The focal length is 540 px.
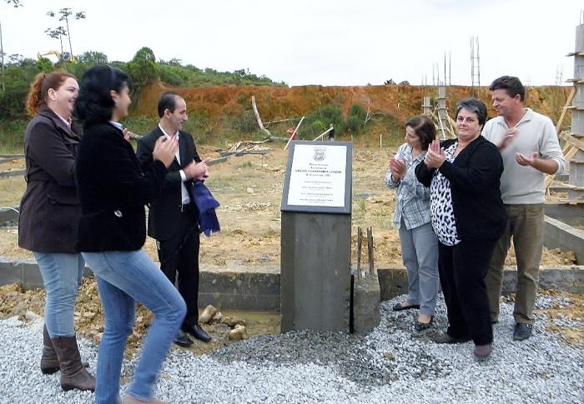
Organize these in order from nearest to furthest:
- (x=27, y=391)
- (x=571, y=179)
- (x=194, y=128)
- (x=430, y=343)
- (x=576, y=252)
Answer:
1. (x=27, y=391)
2. (x=430, y=343)
3. (x=576, y=252)
4. (x=571, y=179)
5. (x=194, y=128)

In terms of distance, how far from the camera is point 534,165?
387 cm

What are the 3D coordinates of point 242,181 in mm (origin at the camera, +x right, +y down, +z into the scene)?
(-1409, -592, 15195)

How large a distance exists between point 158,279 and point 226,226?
605cm

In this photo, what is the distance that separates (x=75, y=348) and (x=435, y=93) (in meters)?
31.4

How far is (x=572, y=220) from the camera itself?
864 cm

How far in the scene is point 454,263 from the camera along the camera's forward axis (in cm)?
394

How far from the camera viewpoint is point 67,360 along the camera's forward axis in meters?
3.48

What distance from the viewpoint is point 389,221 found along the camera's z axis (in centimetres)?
910

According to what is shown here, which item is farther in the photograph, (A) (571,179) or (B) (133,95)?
(B) (133,95)

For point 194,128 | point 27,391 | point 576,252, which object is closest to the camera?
point 27,391

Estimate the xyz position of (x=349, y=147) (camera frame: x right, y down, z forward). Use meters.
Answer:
(0.48, -0.46, 4.48)

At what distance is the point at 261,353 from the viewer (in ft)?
13.2

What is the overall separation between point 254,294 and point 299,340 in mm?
1058

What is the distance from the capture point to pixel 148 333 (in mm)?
2926

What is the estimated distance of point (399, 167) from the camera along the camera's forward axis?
456cm

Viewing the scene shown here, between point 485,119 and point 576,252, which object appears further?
point 576,252

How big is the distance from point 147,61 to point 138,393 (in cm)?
3551

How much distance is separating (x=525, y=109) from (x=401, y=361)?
2167 mm

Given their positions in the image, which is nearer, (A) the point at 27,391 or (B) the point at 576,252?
(A) the point at 27,391

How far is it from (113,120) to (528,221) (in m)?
3.12

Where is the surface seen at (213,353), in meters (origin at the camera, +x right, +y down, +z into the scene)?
(-0.60, 1.17, 4.11)

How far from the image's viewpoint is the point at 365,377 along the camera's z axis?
3680mm
